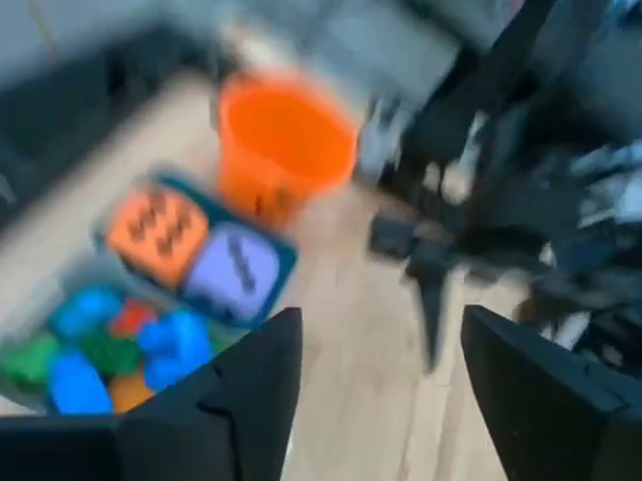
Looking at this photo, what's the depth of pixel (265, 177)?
46.7 centimeters

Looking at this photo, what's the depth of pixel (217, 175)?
58.7 centimeters

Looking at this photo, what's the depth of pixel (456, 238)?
29.5 centimeters

